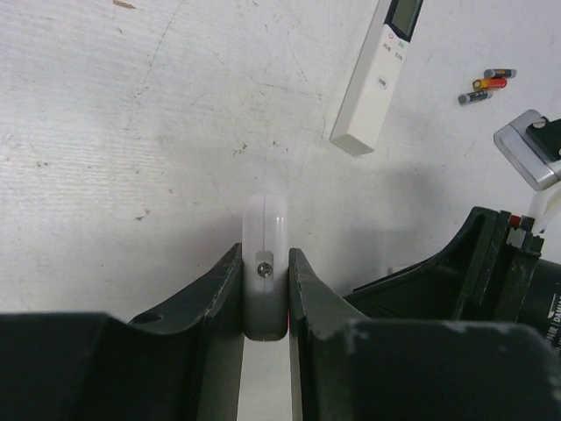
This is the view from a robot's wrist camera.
Measuring horizontal pixel position from the image's left edge, is the longer white remote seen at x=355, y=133 farther from that edge than the red-orange battery seen at x=482, y=83? No.
Without any mirroring error, which side of the gripper does the red-orange battery seen at x=482, y=83 show up on in the camera image, left or right? Right.
Holding the gripper still, which way must the longer white remote be shifted, right or left as the camera sees it, to end up at the gripper? Left.
